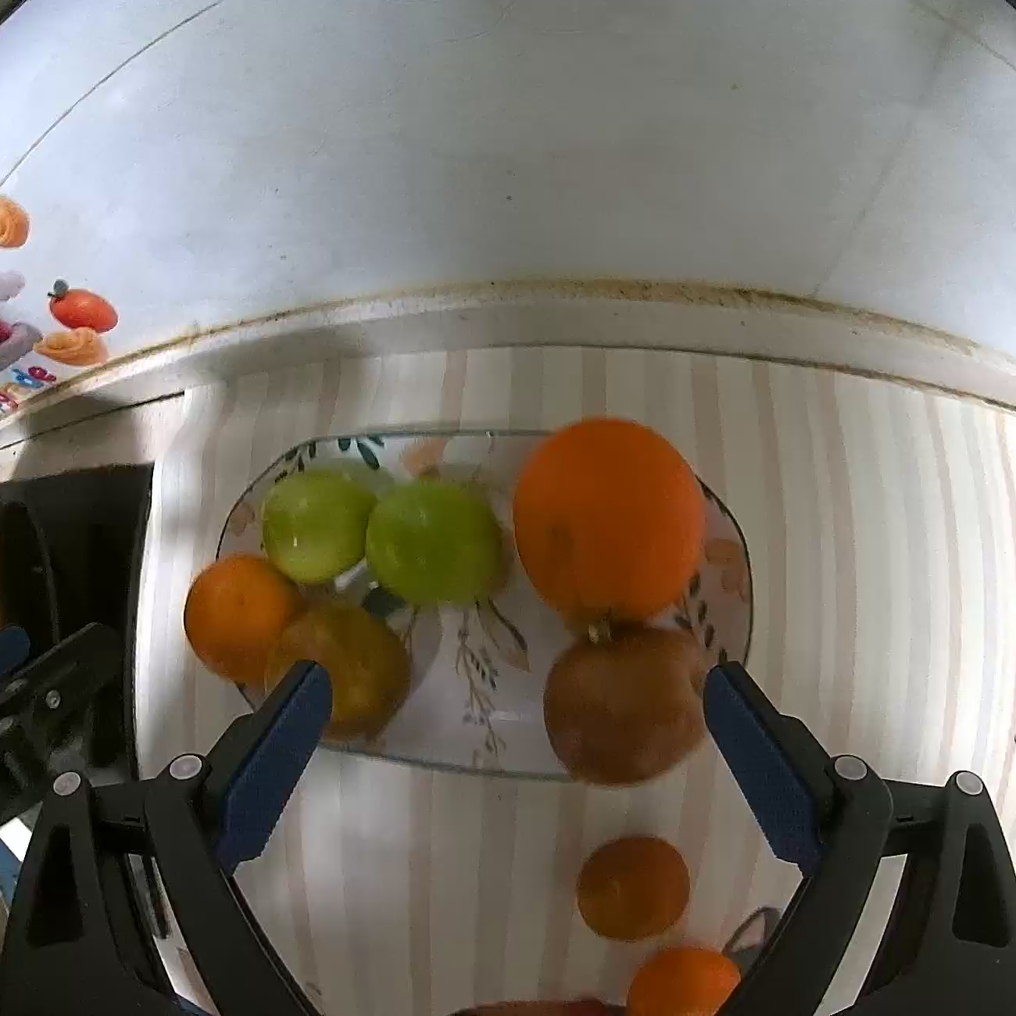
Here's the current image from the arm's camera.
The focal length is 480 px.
Which of the green apple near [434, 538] or the bright orange near [634, 883] survives longer if the picture is cropped downward from its top?
The bright orange.

If a banner gradually covered the image from the bottom up, which of the green apple or the bright orange near [634, 883] would be hidden first?
The bright orange.

If a tool must reach the green apple from the side facing the bright orange near [634, 883], is that right or left, from the camera's view?
Right.

If the two objects switched spots, which would shift right in the camera's view, the bright orange near [634, 883] or the green apple?
The green apple.

